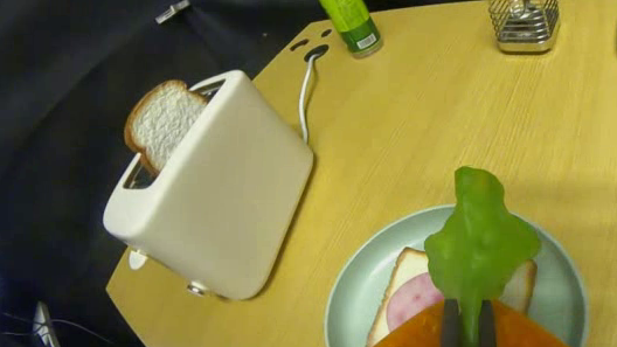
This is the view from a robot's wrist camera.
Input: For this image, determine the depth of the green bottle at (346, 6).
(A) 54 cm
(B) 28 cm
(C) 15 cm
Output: A
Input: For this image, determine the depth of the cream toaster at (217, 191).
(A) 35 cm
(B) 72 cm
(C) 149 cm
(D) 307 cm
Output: A
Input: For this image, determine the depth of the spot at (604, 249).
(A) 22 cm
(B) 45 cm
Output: A
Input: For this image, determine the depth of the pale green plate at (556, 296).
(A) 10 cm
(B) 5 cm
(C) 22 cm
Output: C
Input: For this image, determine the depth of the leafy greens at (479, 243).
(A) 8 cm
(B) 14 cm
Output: B
